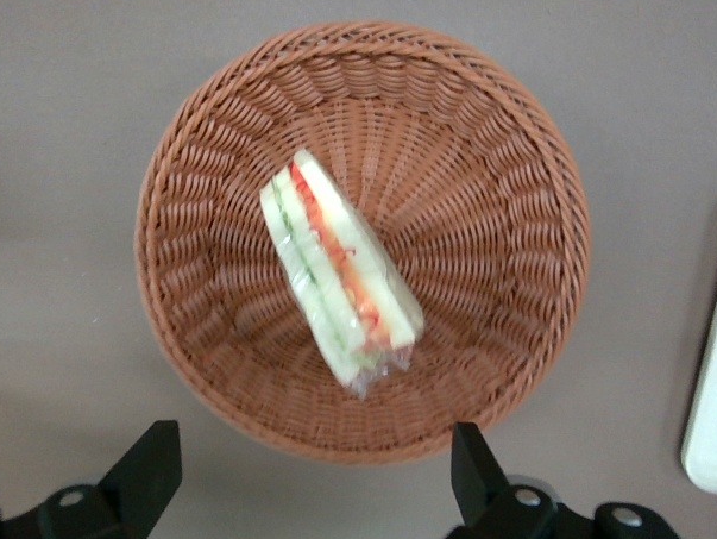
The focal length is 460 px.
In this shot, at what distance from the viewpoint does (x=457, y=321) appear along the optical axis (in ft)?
1.151

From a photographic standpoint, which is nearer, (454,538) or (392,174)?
(454,538)

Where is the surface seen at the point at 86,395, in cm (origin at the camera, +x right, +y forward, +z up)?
(-23.1, 38.4, -10.7)

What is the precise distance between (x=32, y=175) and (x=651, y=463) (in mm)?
553

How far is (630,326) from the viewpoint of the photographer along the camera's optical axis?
1.199 ft

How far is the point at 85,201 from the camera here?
34.5cm

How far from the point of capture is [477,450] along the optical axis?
0.409 feet

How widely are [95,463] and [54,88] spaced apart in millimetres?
310

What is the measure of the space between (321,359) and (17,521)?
25.8 centimetres

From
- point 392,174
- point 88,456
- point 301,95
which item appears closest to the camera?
point 301,95

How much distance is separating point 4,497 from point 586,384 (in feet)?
1.717

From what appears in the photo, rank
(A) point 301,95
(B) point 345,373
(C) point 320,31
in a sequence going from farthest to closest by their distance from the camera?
(A) point 301,95
(C) point 320,31
(B) point 345,373

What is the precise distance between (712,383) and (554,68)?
28.3 cm

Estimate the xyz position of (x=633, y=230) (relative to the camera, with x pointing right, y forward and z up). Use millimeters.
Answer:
(206, 347, 29)

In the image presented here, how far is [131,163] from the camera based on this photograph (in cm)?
33.8

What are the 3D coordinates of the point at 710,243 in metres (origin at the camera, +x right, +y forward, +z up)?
(0.265, 0.349, 0.020)

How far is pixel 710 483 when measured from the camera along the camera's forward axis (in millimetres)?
392

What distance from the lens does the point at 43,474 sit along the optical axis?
1.325ft

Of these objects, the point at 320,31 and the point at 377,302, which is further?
the point at 320,31

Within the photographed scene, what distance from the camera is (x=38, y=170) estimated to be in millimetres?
340

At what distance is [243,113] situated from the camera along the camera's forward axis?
294mm

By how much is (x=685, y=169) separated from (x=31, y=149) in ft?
1.564

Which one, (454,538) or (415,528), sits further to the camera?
(415,528)
